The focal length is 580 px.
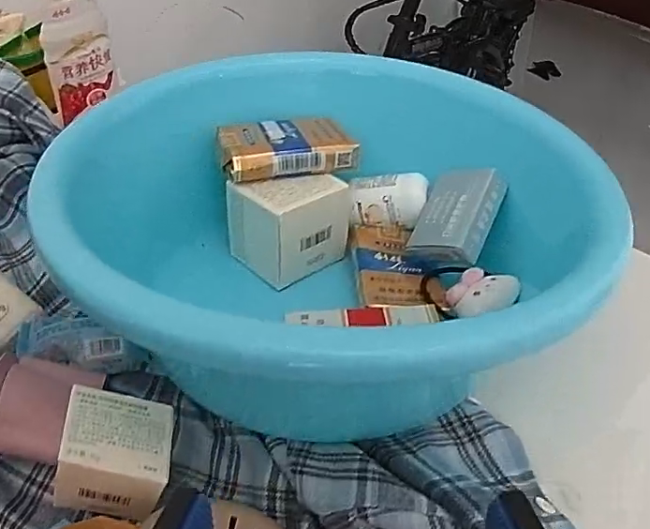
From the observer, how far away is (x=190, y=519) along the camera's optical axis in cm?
10.4

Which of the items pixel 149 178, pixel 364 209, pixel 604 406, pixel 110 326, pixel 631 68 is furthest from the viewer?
pixel 631 68

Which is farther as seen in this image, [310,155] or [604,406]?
[310,155]

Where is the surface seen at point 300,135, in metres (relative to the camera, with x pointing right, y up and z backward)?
(-0.017, 0.087, -0.381)

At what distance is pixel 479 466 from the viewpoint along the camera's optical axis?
270 mm

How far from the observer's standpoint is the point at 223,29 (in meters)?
1.298

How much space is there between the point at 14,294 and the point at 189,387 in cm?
17.2

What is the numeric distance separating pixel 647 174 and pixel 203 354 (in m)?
2.168

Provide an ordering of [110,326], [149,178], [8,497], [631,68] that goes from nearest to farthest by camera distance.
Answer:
[110,326] → [8,497] → [149,178] → [631,68]

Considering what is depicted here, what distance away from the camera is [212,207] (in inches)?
16.06

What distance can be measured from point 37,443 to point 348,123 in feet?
0.979

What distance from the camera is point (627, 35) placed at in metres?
3.183

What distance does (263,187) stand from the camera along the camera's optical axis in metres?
0.365

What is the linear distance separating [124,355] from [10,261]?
6.11 inches

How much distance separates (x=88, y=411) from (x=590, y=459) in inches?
10.52

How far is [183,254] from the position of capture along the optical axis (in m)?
0.392

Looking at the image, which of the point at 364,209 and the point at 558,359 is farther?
the point at 364,209

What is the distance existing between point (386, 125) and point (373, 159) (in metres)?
0.028

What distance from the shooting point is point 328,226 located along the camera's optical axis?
1.228ft

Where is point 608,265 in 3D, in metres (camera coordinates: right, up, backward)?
(0.118, 0.002, -0.221)

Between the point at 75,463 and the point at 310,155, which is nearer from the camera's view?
the point at 75,463

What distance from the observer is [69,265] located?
203 mm

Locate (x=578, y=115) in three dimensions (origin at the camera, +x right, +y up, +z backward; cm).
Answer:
(105.6, 66.0, -222.6)
